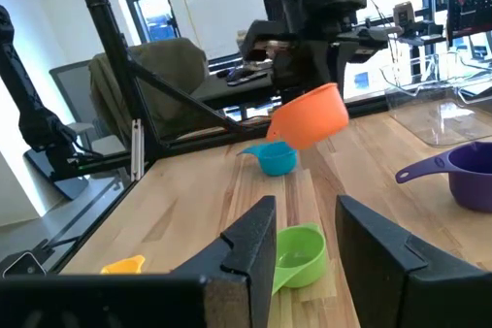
<question>Could you check whether the light blue cup @ column 277, row 156 is right or left of the gripper in this image?</question>
<answer>Left.</answer>
<question>Would the gripper be moving toward the handle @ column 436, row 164 if it traveled left?</question>
<answer>No.</answer>
<question>Moving the light blue cup @ column 277, row 156 so it sits at the green cup @ column 300, row 242: farther from the camera, or closer to the camera?</question>
<answer>Closer.</answer>
<question>On the screen, which way vertically is the green cup @ column 300, row 242 from the handle? Up or down?</question>
<answer>Down.</answer>
<question>If someone slid the green cup @ column 300, row 242 over to the light blue cup @ column 277, row 156, would it travel up or down in the frame?</question>
<answer>Up.</answer>
<question>With the green cup @ column 300, row 242 as the goal, is the required motion of the handle to the left or to the right in the image?</question>
<answer>Left.</answer>
